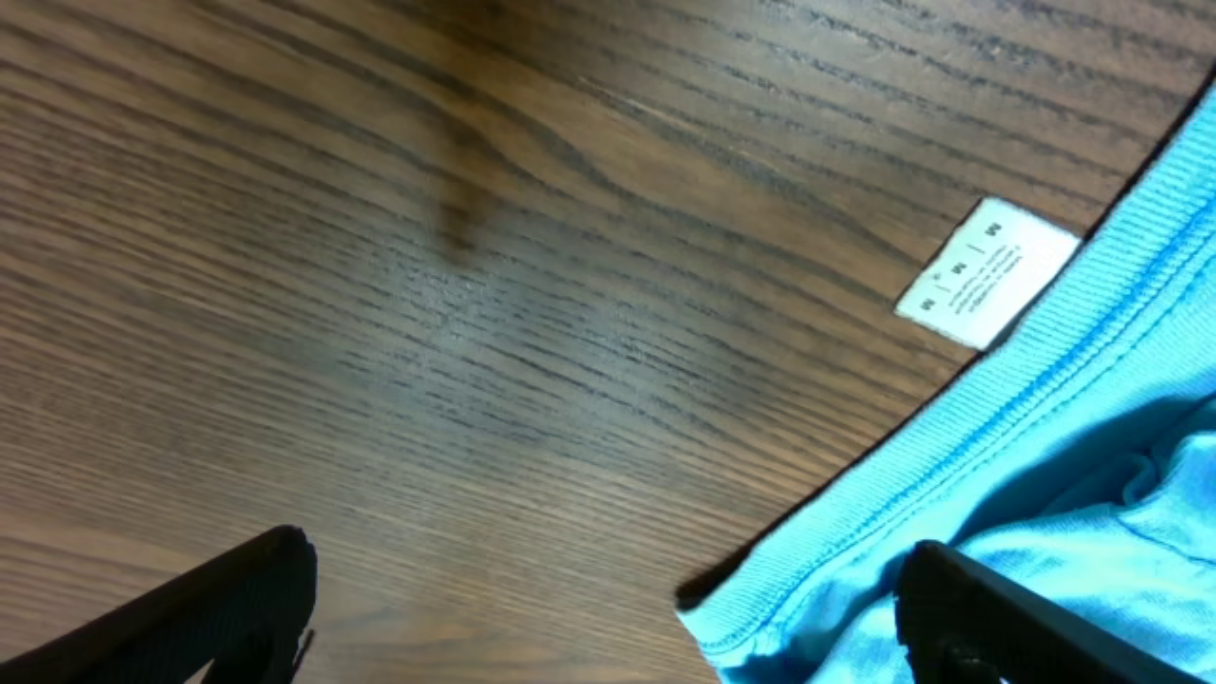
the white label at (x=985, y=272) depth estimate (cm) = 12
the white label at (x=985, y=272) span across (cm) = 3
